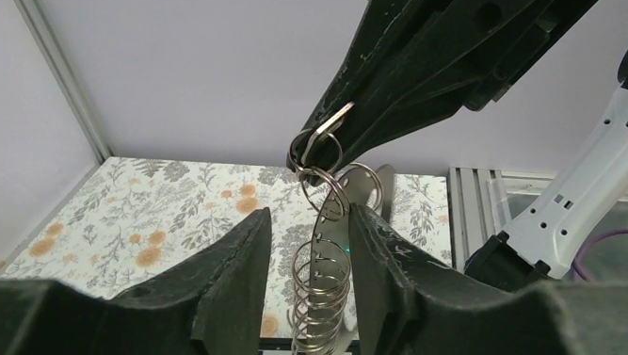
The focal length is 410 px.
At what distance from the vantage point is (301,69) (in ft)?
2.223

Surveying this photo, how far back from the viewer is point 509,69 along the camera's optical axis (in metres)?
0.150

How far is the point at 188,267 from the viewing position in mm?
88

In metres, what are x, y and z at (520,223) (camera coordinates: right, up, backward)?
(0.213, -0.047, -0.418)

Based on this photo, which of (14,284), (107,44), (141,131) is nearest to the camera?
(14,284)

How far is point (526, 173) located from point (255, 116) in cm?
50.4

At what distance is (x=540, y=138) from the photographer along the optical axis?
0.681 metres

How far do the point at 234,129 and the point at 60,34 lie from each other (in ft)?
1.162

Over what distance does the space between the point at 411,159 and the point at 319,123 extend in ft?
2.121

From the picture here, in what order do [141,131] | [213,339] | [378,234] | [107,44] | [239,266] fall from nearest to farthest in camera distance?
[213,339]
[239,266]
[378,234]
[107,44]
[141,131]

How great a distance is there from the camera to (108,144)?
2.880 ft

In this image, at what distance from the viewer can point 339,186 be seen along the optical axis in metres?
0.146

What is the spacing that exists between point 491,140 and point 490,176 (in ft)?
0.213

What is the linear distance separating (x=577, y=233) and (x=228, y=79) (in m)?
0.572

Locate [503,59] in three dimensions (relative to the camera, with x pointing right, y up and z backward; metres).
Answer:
(0.068, 0.042, -0.144)

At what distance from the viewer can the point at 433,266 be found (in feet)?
0.292

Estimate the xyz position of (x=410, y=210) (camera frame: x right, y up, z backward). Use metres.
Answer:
(0.162, -0.054, -0.679)

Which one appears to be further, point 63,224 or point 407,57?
point 63,224

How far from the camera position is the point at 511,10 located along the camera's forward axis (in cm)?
11.2

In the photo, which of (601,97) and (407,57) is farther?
(601,97)

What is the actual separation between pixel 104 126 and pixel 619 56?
928mm

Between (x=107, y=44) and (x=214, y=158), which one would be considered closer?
(x=107, y=44)

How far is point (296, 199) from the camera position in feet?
2.373
